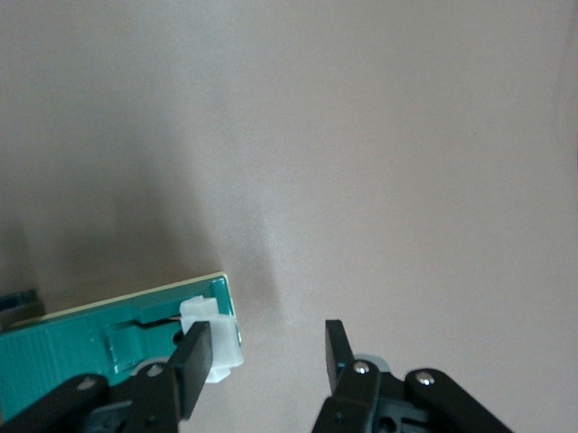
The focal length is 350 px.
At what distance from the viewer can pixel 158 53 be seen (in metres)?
0.218

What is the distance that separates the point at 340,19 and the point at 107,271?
23.3 centimetres

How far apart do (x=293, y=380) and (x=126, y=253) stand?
0.451 feet

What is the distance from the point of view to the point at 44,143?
0.200 metres

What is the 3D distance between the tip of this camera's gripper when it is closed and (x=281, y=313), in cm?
7.2

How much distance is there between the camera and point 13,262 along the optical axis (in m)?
0.195

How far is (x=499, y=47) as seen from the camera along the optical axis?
289mm

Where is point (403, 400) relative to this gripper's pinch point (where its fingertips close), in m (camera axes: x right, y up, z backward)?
(0.045, 0.004, 0.059)

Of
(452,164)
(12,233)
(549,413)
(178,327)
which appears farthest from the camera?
(549,413)

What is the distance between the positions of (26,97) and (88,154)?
0.148ft

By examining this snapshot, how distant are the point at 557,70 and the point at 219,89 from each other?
0.297m

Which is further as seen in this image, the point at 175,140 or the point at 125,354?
the point at 175,140

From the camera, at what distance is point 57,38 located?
0.667ft

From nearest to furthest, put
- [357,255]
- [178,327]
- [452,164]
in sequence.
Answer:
[178,327], [357,255], [452,164]

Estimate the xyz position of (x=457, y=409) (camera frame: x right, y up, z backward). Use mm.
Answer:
(45, -52, -94)

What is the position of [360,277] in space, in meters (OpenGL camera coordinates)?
(0.050, -0.043, -0.252)

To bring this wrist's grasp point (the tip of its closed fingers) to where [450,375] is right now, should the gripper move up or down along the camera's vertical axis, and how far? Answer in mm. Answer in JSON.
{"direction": "down", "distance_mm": 64}

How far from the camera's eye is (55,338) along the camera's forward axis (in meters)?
0.174

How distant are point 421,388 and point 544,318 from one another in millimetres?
266

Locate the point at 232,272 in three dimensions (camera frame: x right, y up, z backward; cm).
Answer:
(-3.8, -3.6, -22.8)

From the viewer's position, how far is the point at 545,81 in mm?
302

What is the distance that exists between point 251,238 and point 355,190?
8.2 cm

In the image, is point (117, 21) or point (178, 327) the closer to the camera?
point (178, 327)

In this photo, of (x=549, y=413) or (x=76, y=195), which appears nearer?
(x=76, y=195)

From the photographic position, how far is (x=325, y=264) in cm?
24.4

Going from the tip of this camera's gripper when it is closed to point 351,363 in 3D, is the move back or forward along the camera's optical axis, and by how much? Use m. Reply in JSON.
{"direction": "back", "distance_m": 0.045}

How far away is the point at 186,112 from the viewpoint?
22.2 centimetres
